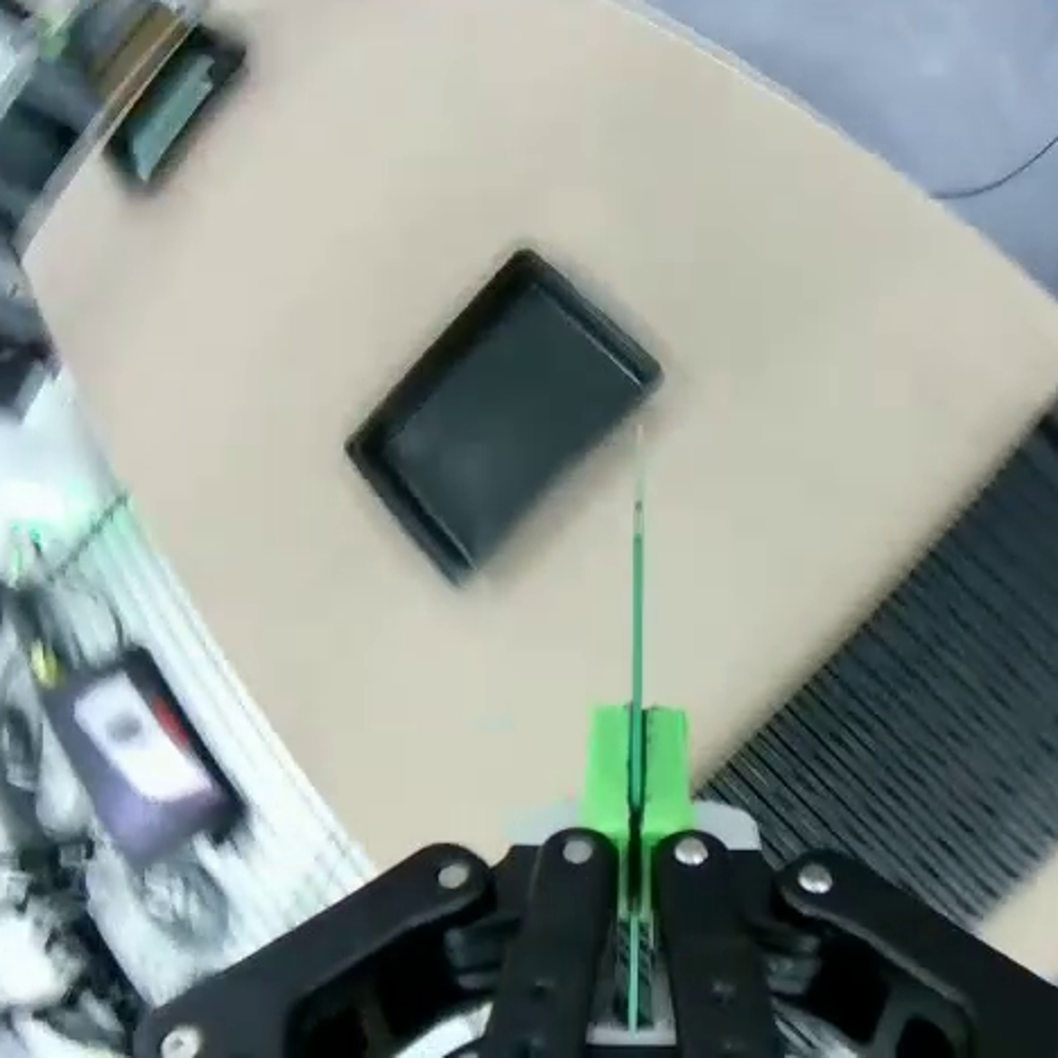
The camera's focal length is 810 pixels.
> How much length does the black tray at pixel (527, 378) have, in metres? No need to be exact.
0.19m.
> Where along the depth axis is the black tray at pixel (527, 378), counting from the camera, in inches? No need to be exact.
21in.
